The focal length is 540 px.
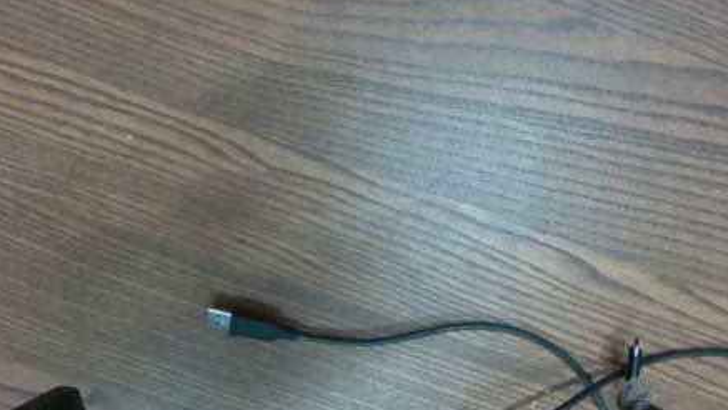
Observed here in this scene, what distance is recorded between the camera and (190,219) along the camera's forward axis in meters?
0.294

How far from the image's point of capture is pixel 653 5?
11.95 inches

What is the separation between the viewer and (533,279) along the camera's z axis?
0.304 metres

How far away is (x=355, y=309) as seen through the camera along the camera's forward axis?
300mm

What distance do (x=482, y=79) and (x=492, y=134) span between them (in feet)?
0.100

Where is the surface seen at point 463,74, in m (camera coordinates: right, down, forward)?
(0.054, -0.071, 0.299)

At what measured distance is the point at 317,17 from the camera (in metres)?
0.295

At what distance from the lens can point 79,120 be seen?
290mm

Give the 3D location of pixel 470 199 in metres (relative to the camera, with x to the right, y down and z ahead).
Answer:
(0.059, -0.003, 0.301)

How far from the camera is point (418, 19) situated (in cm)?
29.7

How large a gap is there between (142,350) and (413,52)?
222 millimetres

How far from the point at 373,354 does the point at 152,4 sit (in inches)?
8.83

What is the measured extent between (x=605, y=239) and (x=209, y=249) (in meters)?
0.222

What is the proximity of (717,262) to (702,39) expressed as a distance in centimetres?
12.6

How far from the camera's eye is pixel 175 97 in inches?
11.50

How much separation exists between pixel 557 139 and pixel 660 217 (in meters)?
0.075

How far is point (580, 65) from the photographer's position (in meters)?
0.302

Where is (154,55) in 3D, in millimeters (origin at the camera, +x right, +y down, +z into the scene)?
(-112, -79, 291)
